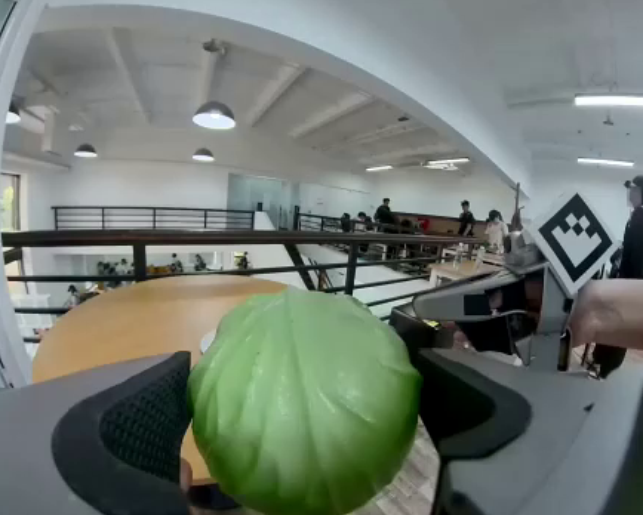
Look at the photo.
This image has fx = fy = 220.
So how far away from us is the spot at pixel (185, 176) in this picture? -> Close to 579 cm.
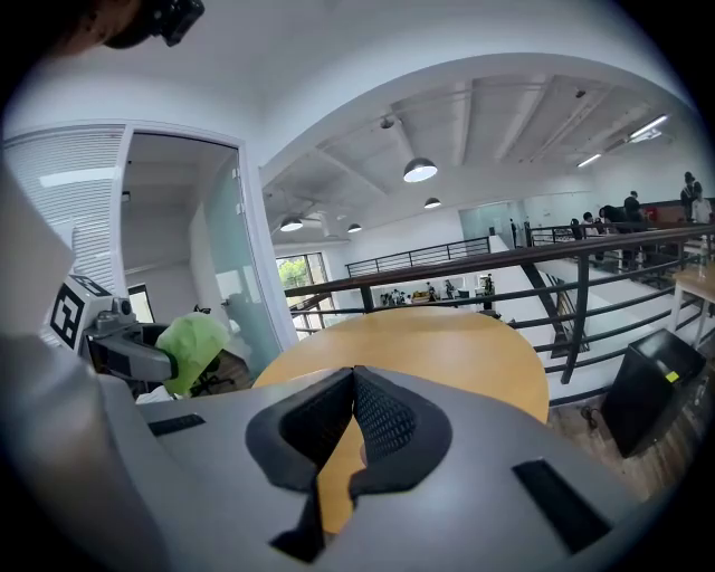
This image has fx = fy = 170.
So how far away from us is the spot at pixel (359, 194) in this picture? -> Close to 571 cm.
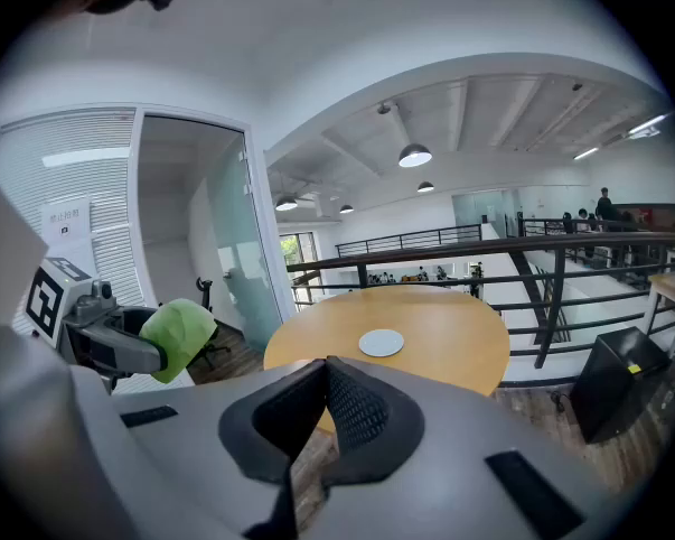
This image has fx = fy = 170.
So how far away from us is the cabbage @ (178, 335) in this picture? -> Close to 11 cm.
